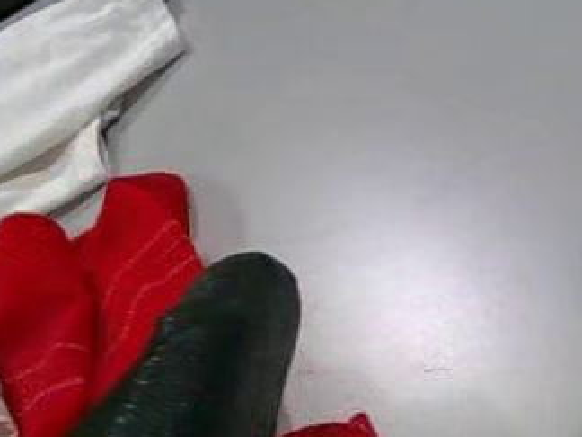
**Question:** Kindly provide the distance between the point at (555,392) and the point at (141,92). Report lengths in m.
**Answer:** 0.301 m.

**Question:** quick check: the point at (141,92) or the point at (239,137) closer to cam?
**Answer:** The point at (239,137).

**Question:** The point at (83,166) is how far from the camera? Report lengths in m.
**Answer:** 0.364 m.

